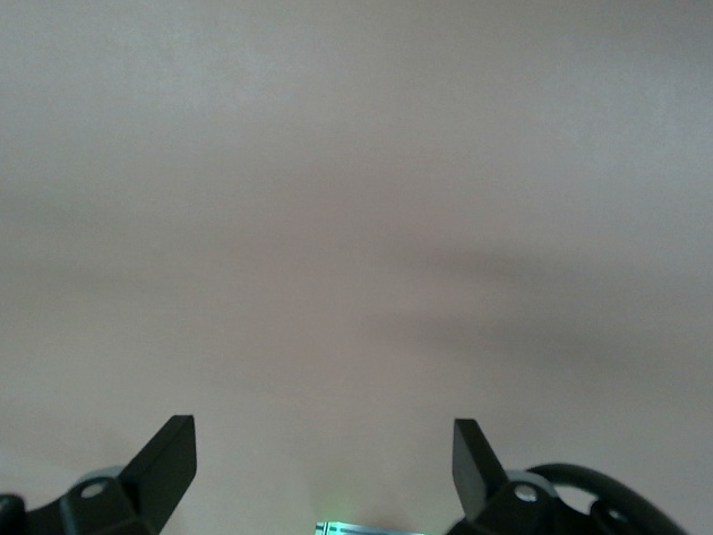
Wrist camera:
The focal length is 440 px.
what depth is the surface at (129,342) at 23.5 in from the camera.
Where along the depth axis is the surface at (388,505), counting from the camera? Roughly 26.0 in.
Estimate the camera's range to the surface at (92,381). It's 24.2 in away.
